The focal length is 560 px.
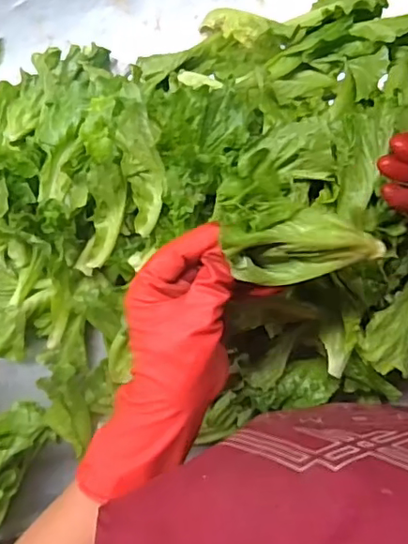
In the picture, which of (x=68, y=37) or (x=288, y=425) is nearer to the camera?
(x=288, y=425)

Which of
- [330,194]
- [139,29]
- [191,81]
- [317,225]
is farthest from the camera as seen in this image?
[139,29]

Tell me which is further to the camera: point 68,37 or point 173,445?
point 68,37

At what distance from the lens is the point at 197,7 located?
1.636 ft

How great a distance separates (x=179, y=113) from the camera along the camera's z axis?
1.281ft

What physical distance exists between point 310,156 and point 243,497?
0.756 ft

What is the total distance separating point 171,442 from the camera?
340 mm

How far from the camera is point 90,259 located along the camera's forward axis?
0.429m

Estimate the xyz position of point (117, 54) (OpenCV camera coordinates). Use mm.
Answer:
(-80, -201, 497)

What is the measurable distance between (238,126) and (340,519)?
0.869 ft

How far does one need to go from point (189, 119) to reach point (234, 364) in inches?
7.43

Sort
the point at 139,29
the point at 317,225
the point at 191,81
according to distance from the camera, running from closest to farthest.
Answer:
1. the point at 317,225
2. the point at 191,81
3. the point at 139,29

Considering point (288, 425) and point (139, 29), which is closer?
point (288, 425)

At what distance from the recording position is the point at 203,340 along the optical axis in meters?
0.330

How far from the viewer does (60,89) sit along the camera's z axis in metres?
0.450

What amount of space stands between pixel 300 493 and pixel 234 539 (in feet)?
0.127

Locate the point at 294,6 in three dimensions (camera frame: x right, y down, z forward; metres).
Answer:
(0.083, -0.242, 0.490)

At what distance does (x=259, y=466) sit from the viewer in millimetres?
291

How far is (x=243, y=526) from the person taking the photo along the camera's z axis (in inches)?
10.00

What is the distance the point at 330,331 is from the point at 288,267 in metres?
0.112

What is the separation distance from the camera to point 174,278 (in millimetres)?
344

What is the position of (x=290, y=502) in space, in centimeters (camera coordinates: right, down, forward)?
(3.9, 10.3, 26.4)

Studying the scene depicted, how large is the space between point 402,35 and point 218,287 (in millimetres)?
283
